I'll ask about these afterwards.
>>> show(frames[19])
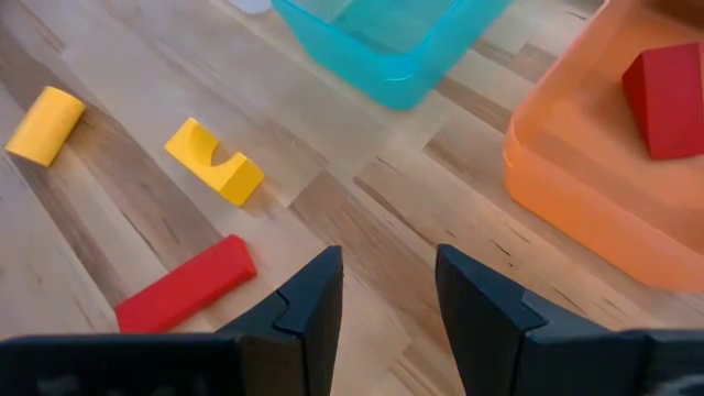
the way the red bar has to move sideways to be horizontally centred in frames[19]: right.
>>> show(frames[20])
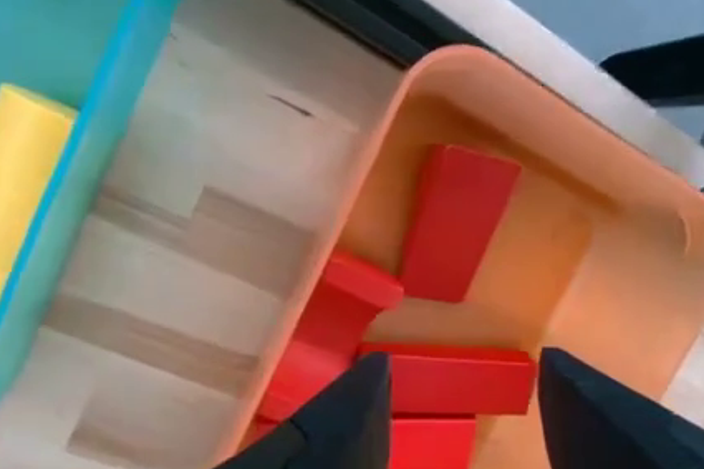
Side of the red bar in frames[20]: right.
